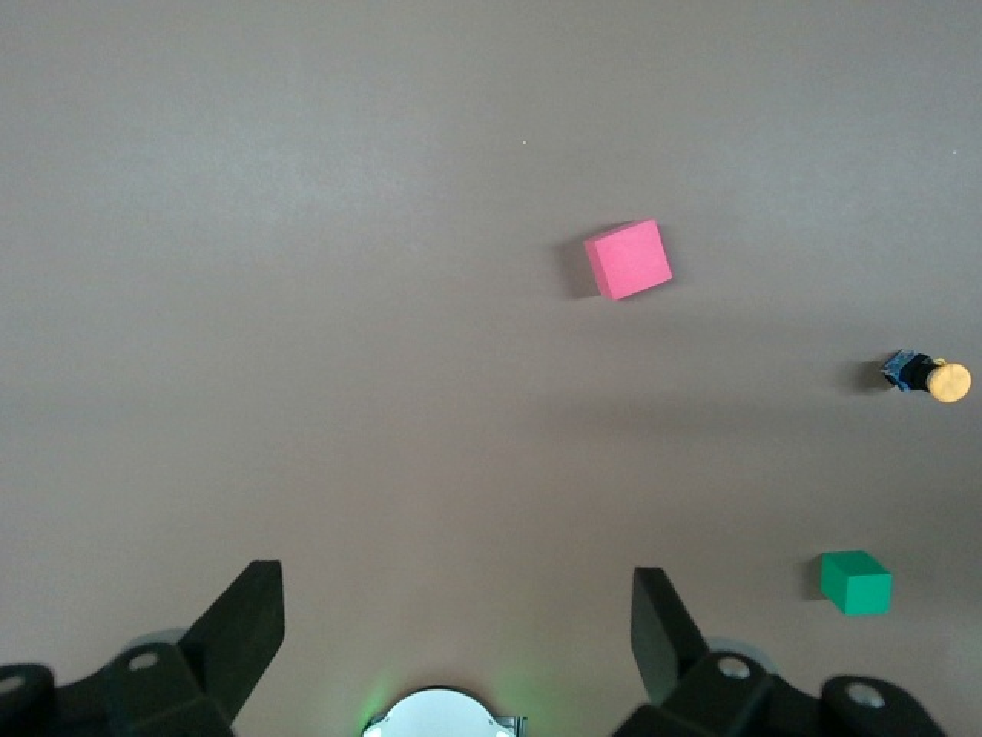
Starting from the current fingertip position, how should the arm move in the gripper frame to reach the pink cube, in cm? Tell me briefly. Roughly 13.5cm right, 13.4cm up and 40.4cm forward.
